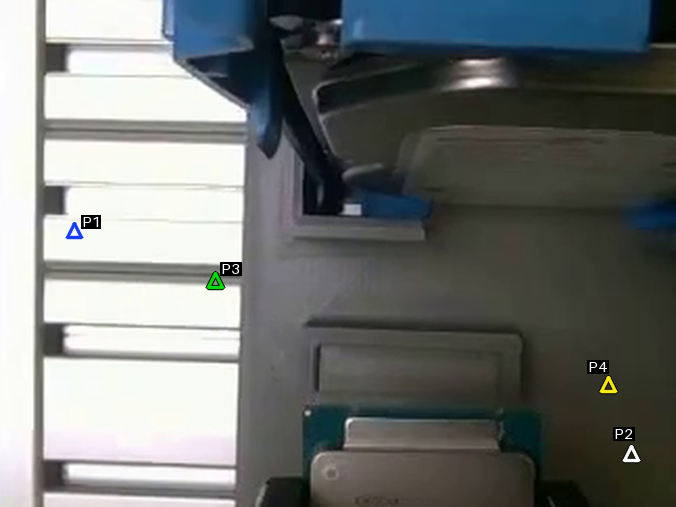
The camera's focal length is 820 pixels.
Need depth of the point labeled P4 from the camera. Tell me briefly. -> Maybe 22.0 cm.
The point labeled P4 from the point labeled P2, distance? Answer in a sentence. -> The distance is about 2.0 cm.
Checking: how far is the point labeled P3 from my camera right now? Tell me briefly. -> 23.5 cm or so.
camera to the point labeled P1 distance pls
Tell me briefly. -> Roughly 23.8 cm.
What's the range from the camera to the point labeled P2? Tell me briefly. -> Roughly 22.0 cm from the viewpoint.
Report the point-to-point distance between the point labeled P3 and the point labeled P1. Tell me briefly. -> About 4.4 cm.
